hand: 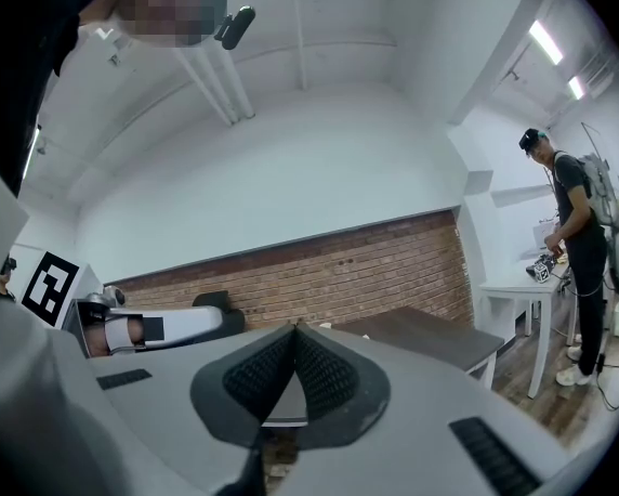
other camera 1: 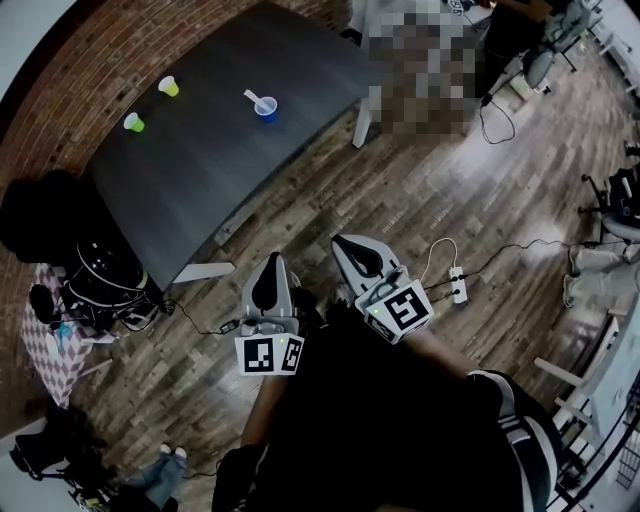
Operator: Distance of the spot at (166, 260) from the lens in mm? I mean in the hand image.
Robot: roughly 1131 millimetres
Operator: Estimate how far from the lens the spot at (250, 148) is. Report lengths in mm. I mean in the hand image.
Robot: roughly 1232 millimetres
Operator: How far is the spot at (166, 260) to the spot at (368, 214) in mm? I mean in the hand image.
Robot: roughly 1697 millimetres
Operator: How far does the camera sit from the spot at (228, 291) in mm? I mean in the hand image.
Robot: roughly 1198 millimetres
